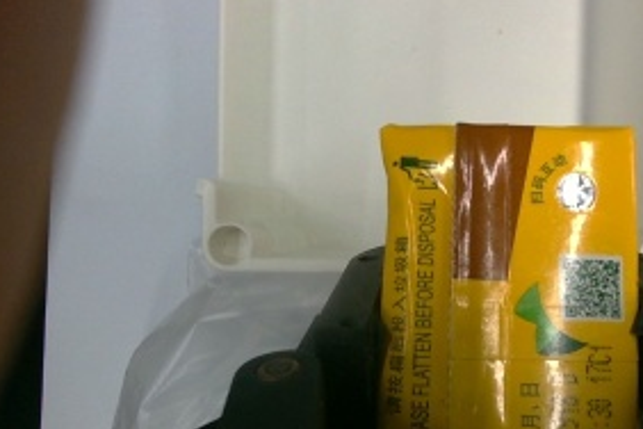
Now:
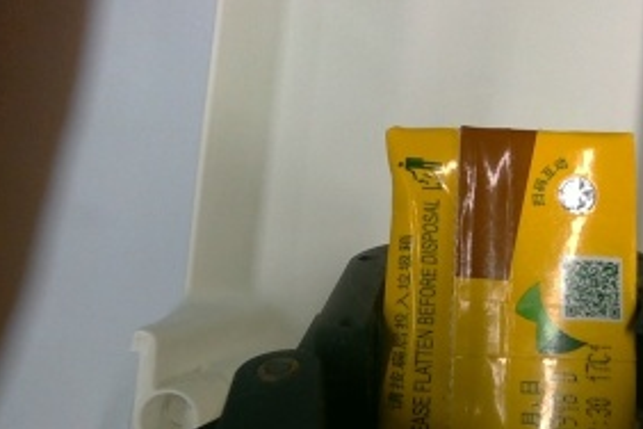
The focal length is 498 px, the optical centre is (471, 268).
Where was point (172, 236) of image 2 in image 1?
[197, 143]
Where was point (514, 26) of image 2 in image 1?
out of view
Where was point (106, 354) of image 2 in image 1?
[151, 246]
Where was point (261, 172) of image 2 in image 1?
[268, 83]
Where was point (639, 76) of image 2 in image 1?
out of view
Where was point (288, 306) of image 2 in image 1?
[301, 195]
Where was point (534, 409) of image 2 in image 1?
moved
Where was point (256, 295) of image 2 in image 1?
[274, 186]
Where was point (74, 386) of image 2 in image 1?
[127, 275]
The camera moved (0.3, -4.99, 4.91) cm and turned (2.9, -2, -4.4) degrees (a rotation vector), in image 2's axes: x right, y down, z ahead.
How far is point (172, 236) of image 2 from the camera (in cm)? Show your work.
Same point in image 1: (197, 143)
Lens distortion: small
Corrected for the turn = (197, 143) rotated by (-2.9, 2, 4.4) degrees = (231, 152)
Disparity in y = 152 - 236 = -84 px
Pixels from centre = 152 - 268 = -116 px
Depth = (focal length * move down - pixels from centre * move ahead) / disparity = (498 * (-4.99) - (-116) * 4.91) / (-84) = (-2485.02 - (-569.56)) / (-84) = -1915.46 / (-84) = 22.8 cm
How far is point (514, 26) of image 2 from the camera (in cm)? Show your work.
Same point in image 1: out of view, so can't triangulate
Depth by eye ≈ 23.4 cm
